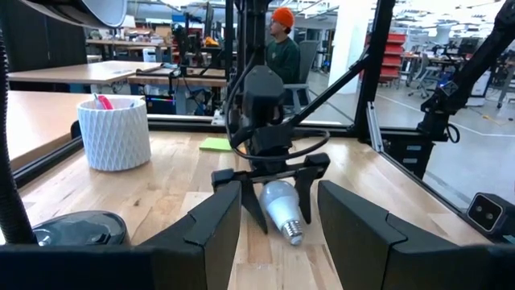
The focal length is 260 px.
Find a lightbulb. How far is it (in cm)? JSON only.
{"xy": [279, 196], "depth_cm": 35.4}
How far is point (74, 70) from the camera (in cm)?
225.8
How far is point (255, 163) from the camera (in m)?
0.376
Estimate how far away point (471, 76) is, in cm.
71.3
